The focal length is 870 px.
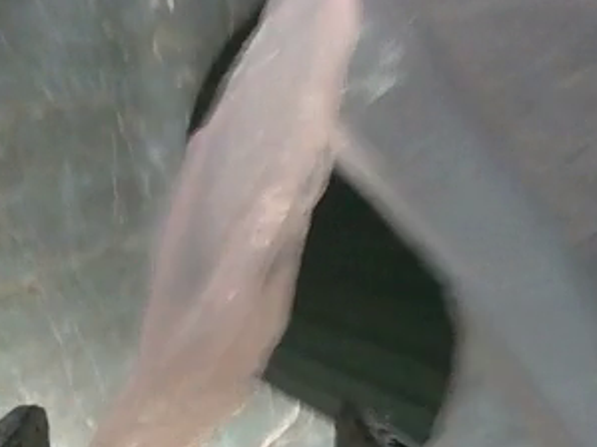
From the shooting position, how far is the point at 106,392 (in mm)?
304

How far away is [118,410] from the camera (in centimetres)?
30.6

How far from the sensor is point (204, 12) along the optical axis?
0.318 m

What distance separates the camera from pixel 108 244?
30.1 cm

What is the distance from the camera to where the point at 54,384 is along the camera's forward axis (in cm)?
29.2

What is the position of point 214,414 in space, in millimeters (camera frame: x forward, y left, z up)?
(326, 33, -73)

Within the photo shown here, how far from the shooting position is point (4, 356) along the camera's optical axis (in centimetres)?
28.1

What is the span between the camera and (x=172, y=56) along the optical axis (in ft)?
1.023

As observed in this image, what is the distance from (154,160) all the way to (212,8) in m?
0.059

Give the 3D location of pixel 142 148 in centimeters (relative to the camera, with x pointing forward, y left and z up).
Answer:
(30.7, 5.6, 2.6)

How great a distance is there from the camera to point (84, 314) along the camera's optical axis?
0.977 ft

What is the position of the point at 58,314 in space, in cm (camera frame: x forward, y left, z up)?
(29.2, 8.3, -3.1)

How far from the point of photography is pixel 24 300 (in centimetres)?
28.4
